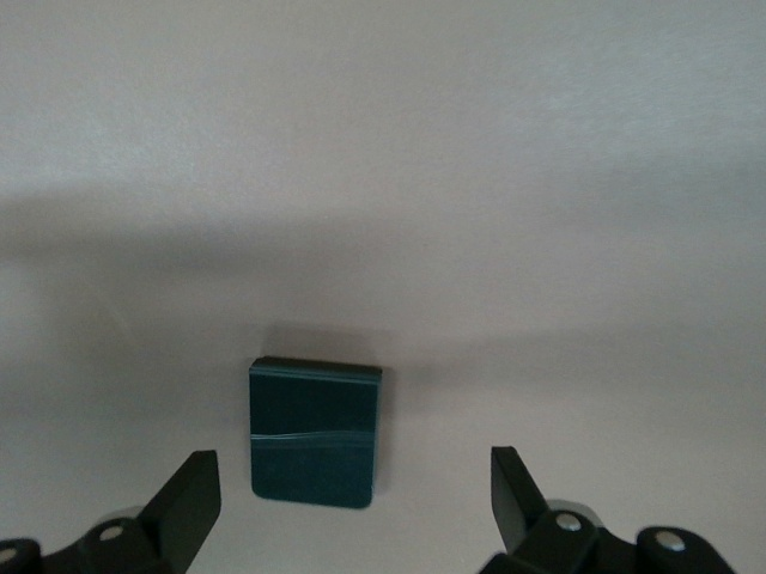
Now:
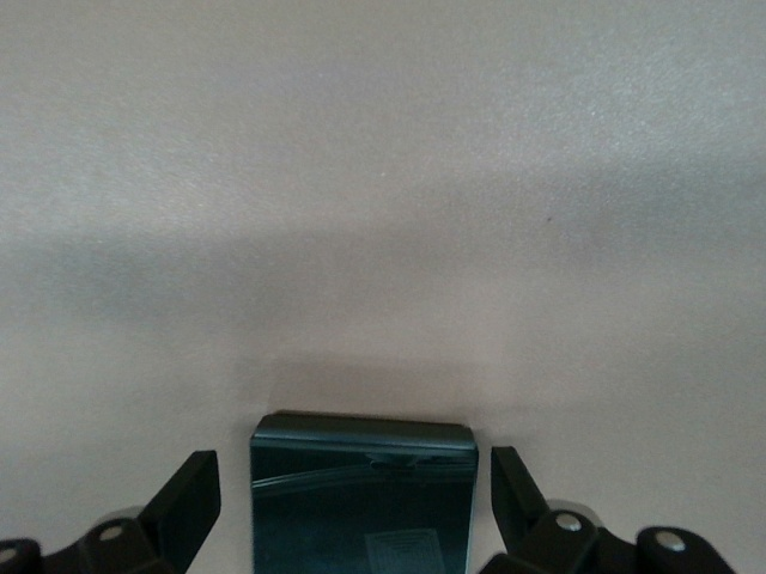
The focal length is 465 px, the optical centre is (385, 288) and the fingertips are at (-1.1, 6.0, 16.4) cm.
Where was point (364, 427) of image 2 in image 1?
[321, 366]
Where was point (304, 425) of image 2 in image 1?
[285, 364]
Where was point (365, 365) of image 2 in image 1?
[323, 329]
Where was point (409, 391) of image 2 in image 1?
[349, 347]
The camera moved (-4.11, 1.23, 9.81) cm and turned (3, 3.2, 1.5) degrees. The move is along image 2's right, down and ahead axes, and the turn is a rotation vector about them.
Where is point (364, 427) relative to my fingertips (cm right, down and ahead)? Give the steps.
Same point in image 1: (321, 366)
Lens distortion: small
With the camera's turn undone = (321, 366) rotated by (-3, -3.2, -1.5) degrees = (296, 394)
Shift in x = 296 - 364 = -68 px
Pixels from centre = 296 - 385 = -89 px
Depth = (focal length * move right - pixels from centre * move ahead) / shift = (465 * (-4.11) - (-89) * 9.81) / (-68) = (-1911.15 - (-873.09)) / (-68) = -1038.06 / (-68) = 15.3 cm
Right of the camera = (x - centre x) * depth / focal length = (364 - 385) * 15.3 / 465 = -0.7 cm
Down from the camera = (y - centre y) * depth / focal length = (427 - 288) * 15.3 / 465 = 4.6 cm
Offset = (right, down, depth) - fingertips = (-0.7, 4.6, 15.3) - (-1.1, 6.0, 16.4) = (0.4, -1.4, -1.1) cm
Between the fingers? maybe
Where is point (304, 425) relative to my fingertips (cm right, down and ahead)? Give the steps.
Same point in image 1: (285, 364)
Lens distortion: small
With the camera's turn undone = (285, 364) rotated by (-3, -3.2, -1.5) degrees = (259, 393)
Shift in x = 259 - 304 = -45 px
Pixels from centre = 259 - 385 = -126 px
Depth = (focal length * move right - pixels from centre * move ahead) / shift = (465 * (-4.11) - (-126) * 9.81) / (-45) = (-1911.15 - (-1236.06)) / (-45) = -675.09 / (-45) = 15.0 cm
Right of the camera = (x - centre x) * depth / focal length = (304 - 385) * 15.0 / 465 = -2.6 cm
Down from the camera = (y - centre y) * depth / focal length = (425 - 288) * 15.0 / 465 = 4.4 cm
Offset = (right, down, depth) - fingertips = (-2.6, 4.4, 15.0) - (-1.1, 6.0, 16.4) = (-1.5, -1.6, -1.4) cm
Between the fingers? maybe
